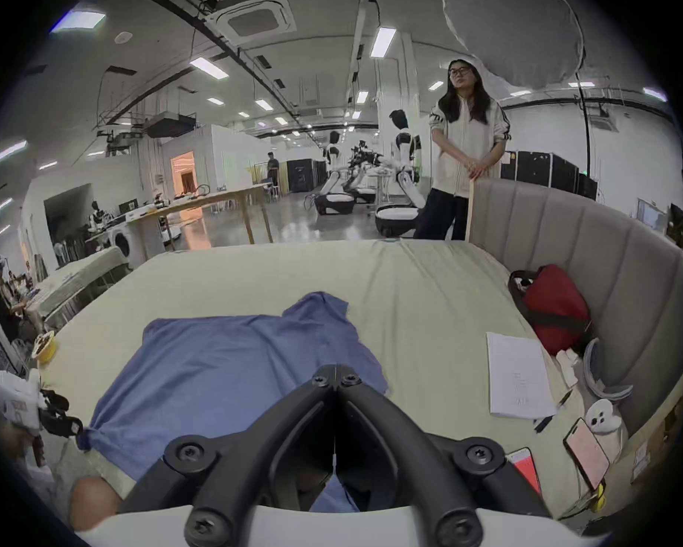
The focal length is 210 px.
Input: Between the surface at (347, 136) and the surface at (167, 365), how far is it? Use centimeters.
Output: Roughly 776.9 centimeters
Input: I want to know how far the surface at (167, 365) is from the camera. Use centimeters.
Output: Roughly 33.9 centimeters
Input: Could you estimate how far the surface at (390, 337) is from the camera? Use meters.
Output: Roughly 0.439 meters
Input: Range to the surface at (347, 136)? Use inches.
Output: Roughly 247.9 inches
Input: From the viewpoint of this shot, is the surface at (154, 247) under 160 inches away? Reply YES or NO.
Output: YES
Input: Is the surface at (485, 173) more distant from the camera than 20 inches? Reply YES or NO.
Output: YES
